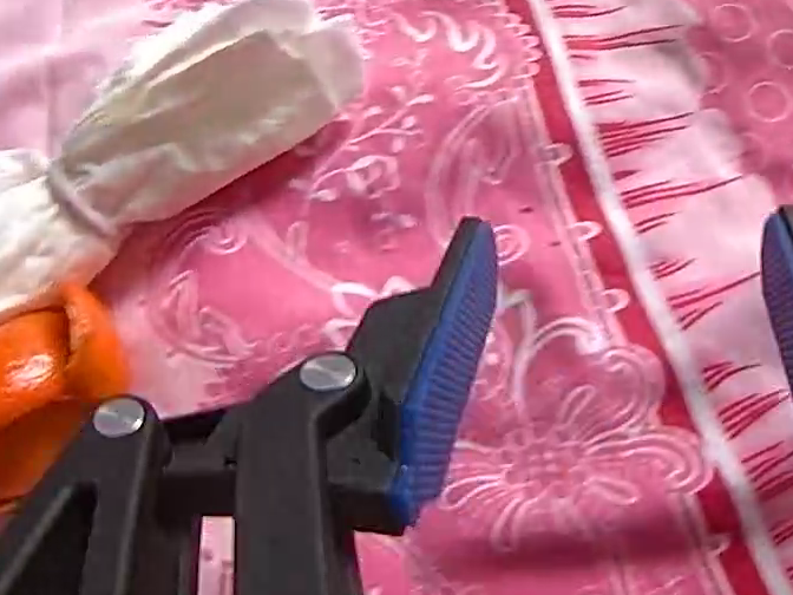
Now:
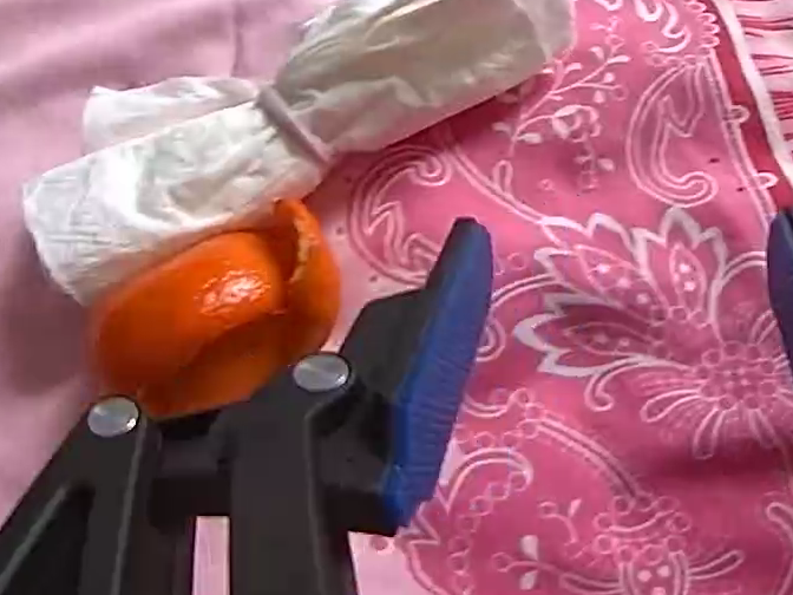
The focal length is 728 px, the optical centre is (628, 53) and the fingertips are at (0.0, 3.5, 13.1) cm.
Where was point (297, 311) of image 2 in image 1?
[81, 396]
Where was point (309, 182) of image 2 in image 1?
[100, 258]
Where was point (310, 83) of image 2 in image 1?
[87, 156]
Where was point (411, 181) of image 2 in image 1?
[204, 249]
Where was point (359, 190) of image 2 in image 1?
[157, 260]
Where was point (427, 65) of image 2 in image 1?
[203, 127]
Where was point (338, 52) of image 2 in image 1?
[110, 122]
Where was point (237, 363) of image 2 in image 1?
[36, 446]
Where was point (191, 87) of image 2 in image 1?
out of view
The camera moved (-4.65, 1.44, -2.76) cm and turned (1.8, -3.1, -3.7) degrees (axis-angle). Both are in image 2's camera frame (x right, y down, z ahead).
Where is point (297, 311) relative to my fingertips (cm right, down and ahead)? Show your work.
Same point in image 1: (81, 396)
Lens distortion: too large to triangulate
Estimated depth ~ 14.8 cm
Right of the camera ~ -7.7 cm
Down from the camera ~ 6.0 cm
Offset = (right, down, depth) - fingertips = (-7.7, 6.0, 14.8) - (0.0, 3.5, 13.1) = (-7.7, 2.5, 1.7) cm
Between the fingers? no
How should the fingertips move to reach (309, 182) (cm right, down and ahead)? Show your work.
Same point in image 1: (100, 258)
Lens distortion: too large to triangulate
Estimated depth ~ 17.8 cm
Right of the camera ~ -8.5 cm
Down from the camera ~ 3.4 cm
Offset = (right, down, depth) - fingertips = (-8.5, 3.4, 17.8) - (0.0, 3.5, 13.1) = (-8.5, -0.1, 4.7) cm
Between the fingers? no
